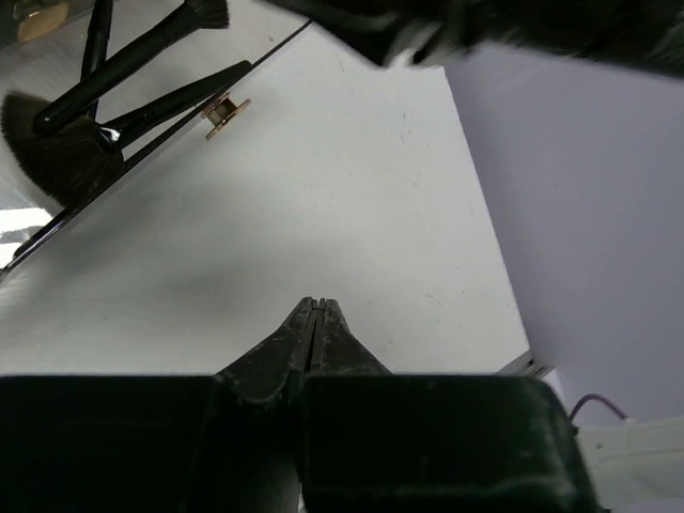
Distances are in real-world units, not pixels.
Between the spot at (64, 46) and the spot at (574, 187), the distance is 70.3cm.
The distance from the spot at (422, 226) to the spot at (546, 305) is 31.4cm.
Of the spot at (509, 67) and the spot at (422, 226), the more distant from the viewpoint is the spot at (509, 67).
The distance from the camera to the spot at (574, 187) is 68.0cm.
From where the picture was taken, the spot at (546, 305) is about 73.7cm away.
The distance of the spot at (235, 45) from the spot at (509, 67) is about 51.2cm.
